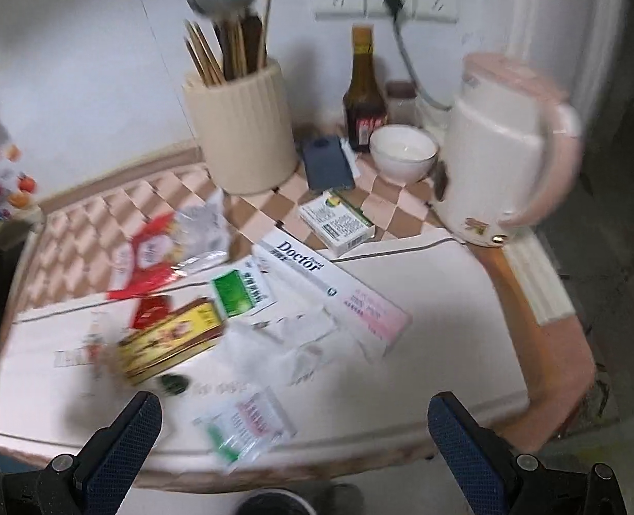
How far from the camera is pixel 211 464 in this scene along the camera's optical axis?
10.90 inches

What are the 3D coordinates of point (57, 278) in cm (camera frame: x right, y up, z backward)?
(-50.3, -1.9, -46.5)

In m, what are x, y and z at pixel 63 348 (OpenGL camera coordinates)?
(-0.402, -0.130, -0.370)

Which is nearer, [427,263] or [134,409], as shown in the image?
[134,409]

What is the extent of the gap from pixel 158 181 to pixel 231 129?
0.849 ft

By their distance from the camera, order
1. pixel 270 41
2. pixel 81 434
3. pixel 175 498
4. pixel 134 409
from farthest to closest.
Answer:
1. pixel 175 498
2. pixel 270 41
3. pixel 81 434
4. pixel 134 409

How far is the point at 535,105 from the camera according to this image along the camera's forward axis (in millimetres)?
242

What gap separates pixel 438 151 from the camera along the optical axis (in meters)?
0.487

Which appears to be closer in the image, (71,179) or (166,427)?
(166,427)

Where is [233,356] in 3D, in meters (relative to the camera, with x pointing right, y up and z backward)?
(-0.098, -0.116, -0.351)

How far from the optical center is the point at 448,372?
0.321 meters

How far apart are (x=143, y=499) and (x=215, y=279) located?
108.6 cm

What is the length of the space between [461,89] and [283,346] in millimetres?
382

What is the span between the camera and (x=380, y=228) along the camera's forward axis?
1.491ft

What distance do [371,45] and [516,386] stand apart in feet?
1.727

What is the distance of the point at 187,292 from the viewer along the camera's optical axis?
0.415 meters

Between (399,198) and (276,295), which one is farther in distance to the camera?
(399,198)

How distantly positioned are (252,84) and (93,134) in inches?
15.34

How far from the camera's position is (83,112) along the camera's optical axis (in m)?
0.455

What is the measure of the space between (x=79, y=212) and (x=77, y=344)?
1.183 ft

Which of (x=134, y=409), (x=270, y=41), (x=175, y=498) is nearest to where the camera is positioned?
(x=134, y=409)

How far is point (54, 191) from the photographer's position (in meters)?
0.569

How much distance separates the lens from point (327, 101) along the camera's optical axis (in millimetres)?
580
